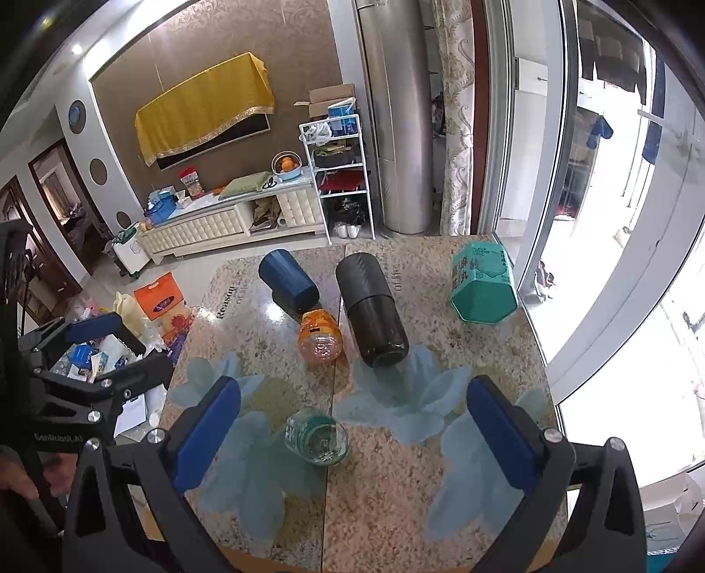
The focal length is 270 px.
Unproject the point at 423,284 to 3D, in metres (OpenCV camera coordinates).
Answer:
(0.123, -0.029, 0.482)

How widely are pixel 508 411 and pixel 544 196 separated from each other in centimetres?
108.9

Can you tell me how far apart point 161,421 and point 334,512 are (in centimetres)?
34.4

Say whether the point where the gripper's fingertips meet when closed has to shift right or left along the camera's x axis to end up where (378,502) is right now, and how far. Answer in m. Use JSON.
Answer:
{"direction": "right", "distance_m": 0.027}

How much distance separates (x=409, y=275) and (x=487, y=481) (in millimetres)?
374

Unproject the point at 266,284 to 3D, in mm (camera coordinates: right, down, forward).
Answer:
(-186, -32, 543)

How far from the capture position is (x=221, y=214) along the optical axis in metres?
1.756

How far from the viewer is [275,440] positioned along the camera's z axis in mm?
333

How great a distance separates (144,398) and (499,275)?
1.072m

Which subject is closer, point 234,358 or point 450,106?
point 234,358

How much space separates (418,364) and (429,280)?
0.171m

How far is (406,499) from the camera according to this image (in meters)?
0.262

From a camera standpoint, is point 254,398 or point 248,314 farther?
point 248,314

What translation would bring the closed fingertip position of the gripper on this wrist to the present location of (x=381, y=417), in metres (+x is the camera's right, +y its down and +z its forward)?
(0.034, 0.121, 0.211)

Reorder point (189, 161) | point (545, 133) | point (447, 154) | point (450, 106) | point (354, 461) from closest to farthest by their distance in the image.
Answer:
point (354, 461), point (545, 133), point (450, 106), point (447, 154), point (189, 161)

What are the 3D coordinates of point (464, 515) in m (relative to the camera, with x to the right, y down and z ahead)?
(0.133, 0.262, 0.232)

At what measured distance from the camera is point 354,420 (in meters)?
0.342

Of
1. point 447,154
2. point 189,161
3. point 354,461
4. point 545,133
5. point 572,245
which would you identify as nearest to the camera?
point 354,461

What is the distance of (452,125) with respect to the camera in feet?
3.639

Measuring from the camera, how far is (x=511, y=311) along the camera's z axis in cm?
36.7

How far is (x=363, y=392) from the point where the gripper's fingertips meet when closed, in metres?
0.257

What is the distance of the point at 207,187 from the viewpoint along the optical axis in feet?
6.149

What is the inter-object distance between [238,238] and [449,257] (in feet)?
6.008

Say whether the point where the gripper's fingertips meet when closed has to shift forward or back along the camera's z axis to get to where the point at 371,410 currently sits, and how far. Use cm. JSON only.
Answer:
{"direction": "forward", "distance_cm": 21.9}

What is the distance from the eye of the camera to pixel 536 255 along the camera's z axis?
1.016 meters

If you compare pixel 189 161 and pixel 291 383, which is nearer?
pixel 291 383

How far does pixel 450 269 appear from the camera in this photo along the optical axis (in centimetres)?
49.5
